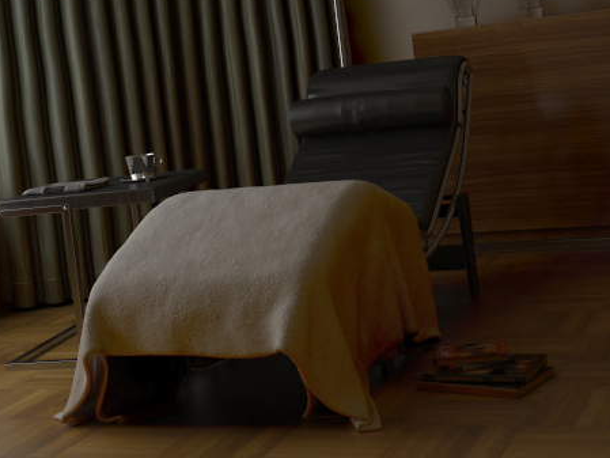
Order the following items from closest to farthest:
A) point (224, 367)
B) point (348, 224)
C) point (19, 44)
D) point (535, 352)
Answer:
1. point (348, 224)
2. point (535, 352)
3. point (224, 367)
4. point (19, 44)

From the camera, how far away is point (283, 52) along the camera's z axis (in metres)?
4.98

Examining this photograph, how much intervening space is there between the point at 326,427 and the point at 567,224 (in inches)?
82.2

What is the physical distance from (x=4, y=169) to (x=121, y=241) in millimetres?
535

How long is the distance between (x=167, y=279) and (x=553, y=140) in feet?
7.03

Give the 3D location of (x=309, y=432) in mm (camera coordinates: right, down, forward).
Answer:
(9, 460, 2818)

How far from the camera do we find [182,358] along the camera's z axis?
3323mm

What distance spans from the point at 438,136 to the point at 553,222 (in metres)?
0.87

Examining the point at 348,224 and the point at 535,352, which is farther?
the point at 535,352

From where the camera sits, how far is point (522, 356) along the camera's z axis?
10.1ft

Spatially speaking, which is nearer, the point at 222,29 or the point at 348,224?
the point at 348,224

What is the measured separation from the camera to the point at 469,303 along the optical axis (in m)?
3.93

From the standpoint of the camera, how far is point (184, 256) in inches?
118

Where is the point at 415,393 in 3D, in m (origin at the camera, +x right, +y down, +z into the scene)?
(0.27, 0.40, 3.02)

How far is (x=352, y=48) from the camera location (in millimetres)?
5306

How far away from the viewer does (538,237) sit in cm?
472

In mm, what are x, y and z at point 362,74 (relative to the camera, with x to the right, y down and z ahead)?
(204, -553, 4260)

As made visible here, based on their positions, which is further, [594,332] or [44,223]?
[44,223]

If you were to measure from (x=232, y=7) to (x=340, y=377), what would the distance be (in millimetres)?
2478

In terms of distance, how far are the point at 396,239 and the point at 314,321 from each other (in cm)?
59

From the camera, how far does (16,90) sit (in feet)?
15.3

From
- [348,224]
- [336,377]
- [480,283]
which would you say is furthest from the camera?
[480,283]

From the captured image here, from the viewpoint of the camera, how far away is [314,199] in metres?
3.09
